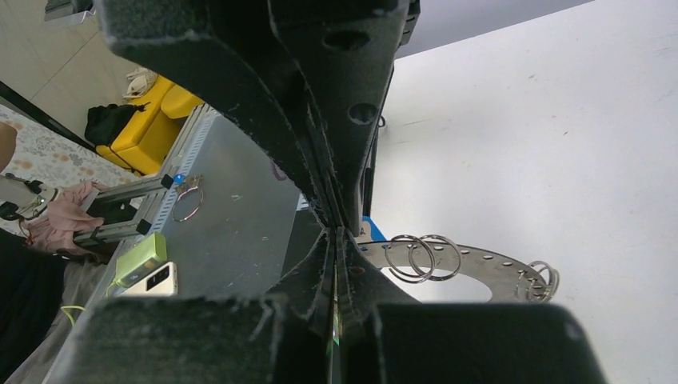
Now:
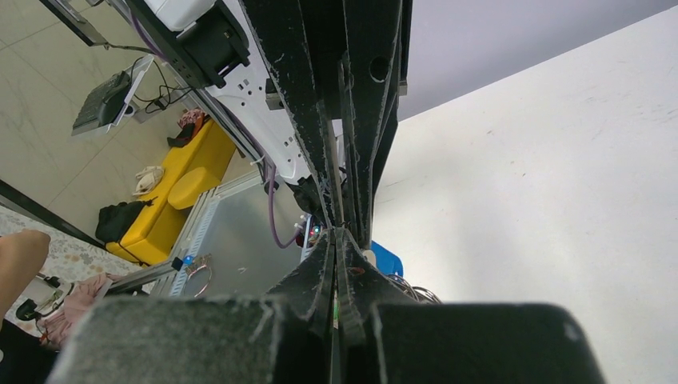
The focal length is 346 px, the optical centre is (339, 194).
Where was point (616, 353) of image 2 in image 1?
[639, 348]
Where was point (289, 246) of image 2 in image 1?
[285, 180]
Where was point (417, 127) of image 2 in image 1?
[447, 59]
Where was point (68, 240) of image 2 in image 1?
[55, 138]
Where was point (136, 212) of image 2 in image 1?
[127, 116]
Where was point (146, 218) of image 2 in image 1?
[138, 124]
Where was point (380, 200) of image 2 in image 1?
[395, 141]
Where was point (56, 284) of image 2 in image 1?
[37, 190]
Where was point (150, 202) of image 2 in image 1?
[142, 108]
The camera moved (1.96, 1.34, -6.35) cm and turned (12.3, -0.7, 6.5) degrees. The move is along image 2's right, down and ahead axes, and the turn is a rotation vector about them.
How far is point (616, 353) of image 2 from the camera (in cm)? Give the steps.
Match in image 1: (639, 348)
Lens distortion: small
Corrected for the turn = (639, 348) rotated by (-12.3, 0.7, -6.5) degrees = (706, 408)
Parallax in x = 706 - 616 = 90 px
Pixels from centre = 706 - 339 = 367 px
Depth = (focal length * move right - pixels from centre * move ahead) / parallax = (346 * 1.96 - 367 * (-6.35)) / 90 = (678.16 - (-2330.45)) / 90 = 3008.61 / 90 = 33.4 cm
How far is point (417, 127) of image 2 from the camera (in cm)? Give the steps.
Match in image 1: (447, 59)
Lens distortion: small
Corrected for the turn = (447, 59) rotated by (-12.3, 0.7, -6.5) degrees = (434, 128)
Parallax in x = 434 - 417 = 17 px
Pixels from centre = 434 - 339 = 95 px
Depth = (focal length * move right - pixels from centre * move ahead) / parallax = (346 * 1.96 - 95 * (-6.35)) / 17 = (678.16 - (-603.25)) / 17 = 1281.41 / 17 = 75.4 cm
